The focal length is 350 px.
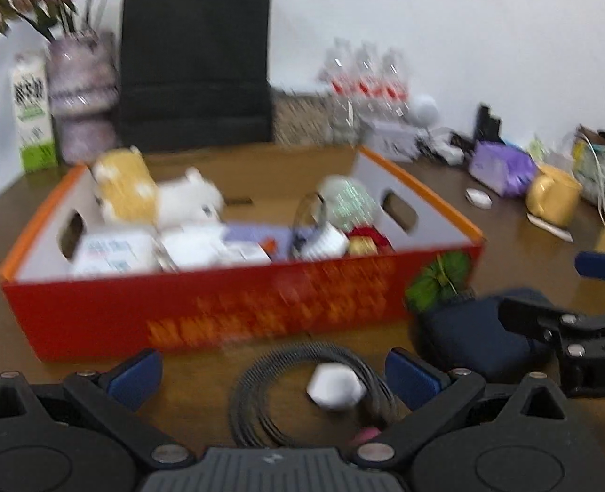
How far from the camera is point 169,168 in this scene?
1.179ft

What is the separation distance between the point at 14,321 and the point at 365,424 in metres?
0.28

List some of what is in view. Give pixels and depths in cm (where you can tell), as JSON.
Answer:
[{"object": "small white plug", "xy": [335, 384], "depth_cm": 18.8}, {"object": "coiled black cable", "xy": [272, 401]}]

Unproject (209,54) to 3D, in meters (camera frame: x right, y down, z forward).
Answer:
(-0.147, -0.318, 0.505)

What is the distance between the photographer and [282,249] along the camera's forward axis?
316 millimetres

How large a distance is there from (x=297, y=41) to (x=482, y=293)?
58.0 centimetres

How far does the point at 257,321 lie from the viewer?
0.685 feet

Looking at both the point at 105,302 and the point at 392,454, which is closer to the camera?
the point at 392,454

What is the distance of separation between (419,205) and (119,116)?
50.0 centimetres

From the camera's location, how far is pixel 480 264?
34.6 centimetres

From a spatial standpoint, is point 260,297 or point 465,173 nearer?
point 260,297

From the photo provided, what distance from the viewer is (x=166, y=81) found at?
50.9cm

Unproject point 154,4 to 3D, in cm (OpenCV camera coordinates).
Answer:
(-23.0, -40.0, 43.9)

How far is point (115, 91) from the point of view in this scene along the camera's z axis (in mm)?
509

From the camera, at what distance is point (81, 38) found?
415 mm

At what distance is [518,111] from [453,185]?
512 mm

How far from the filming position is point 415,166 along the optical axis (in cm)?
63.0

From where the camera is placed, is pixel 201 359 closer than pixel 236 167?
Yes
